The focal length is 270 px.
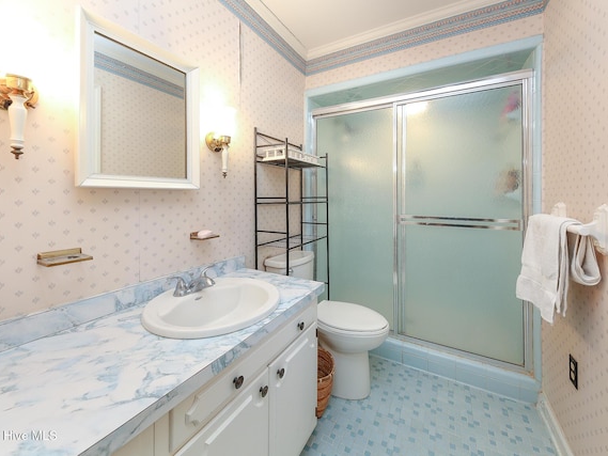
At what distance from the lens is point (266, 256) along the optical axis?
190 centimetres

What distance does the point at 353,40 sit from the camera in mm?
2136

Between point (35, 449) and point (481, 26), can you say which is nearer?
point (35, 449)

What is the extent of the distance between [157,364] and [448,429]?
1.57 metres

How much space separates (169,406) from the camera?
0.61 metres

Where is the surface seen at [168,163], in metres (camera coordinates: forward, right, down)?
(1.21, -0.61, -0.29)

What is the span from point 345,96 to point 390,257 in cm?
144

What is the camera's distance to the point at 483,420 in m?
1.53

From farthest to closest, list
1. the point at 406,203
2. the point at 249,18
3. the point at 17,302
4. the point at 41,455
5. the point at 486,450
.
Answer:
the point at 406,203 > the point at 249,18 > the point at 486,450 > the point at 17,302 > the point at 41,455

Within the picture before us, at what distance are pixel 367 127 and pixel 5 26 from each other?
1998mm

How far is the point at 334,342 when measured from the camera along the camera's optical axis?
165 cm

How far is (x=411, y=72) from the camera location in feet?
6.53

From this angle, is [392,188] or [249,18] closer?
[249,18]

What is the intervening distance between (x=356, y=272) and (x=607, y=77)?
1.74 m

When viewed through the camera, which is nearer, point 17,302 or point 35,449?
point 35,449

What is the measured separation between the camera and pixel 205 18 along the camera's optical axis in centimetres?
139

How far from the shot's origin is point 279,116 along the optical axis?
6.67 feet

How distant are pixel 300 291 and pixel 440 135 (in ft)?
5.04

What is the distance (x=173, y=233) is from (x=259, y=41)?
55.3 inches

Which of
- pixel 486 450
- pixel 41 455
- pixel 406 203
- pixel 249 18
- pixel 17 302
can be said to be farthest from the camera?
pixel 406 203

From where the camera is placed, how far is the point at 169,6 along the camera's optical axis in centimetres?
122

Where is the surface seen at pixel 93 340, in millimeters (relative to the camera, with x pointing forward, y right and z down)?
(835, -654, 348)

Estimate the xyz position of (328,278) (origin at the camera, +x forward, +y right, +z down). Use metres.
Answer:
(2.35, 0.21, 0.44)
